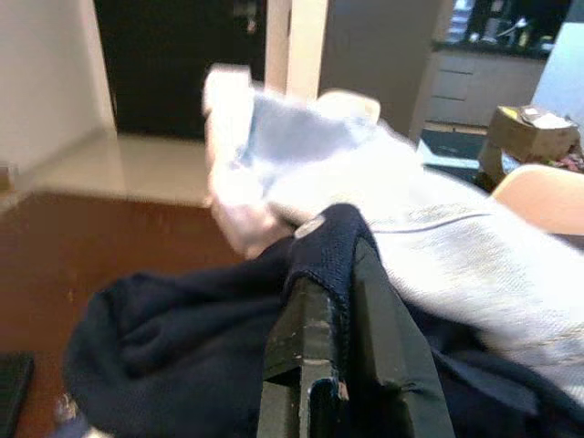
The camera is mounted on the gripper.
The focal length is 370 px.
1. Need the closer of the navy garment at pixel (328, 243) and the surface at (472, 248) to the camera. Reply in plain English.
Between the navy garment at pixel (328, 243) and the surface at (472, 248), the lens is nearest to the navy garment at pixel (328, 243).
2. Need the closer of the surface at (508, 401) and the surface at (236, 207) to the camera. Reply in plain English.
Between the surface at (508, 401) and the surface at (236, 207), the lens is nearest to the surface at (508, 401).
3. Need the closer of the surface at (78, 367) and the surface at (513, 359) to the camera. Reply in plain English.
Between the surface at (78, 367) and the surface at (513, 359), the lens is nearest to the surface at (513, 359).
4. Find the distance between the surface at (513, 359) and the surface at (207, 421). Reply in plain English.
As the crow flies, the surface at (513, 359) to the surface at (207, 421) is 3.2in.
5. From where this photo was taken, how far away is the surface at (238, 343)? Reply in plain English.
In this image, the depth of the surface at (238, 343) is roughly 4.1in.
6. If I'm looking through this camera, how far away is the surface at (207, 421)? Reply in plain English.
Seen from the camera, the surface at (207, 421) lies at a depth of 3.6in.
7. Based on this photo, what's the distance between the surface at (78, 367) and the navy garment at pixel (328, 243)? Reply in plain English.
The vector from the surface at (78, 367) to the navy garment at pixel (328, 243) has a length of 3.9in.
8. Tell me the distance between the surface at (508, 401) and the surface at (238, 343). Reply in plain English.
The Euclidean distance from the surface at (508, 401) to the surface at (238, 343) measures 2.7in.
